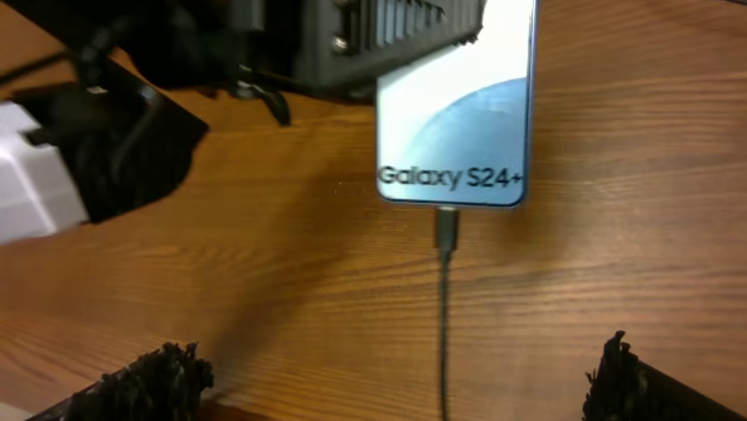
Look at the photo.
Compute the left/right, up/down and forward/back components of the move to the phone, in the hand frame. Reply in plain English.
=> Looks like 2.4 cm to the right, 4.4 cm up and 11.8 cm forward.
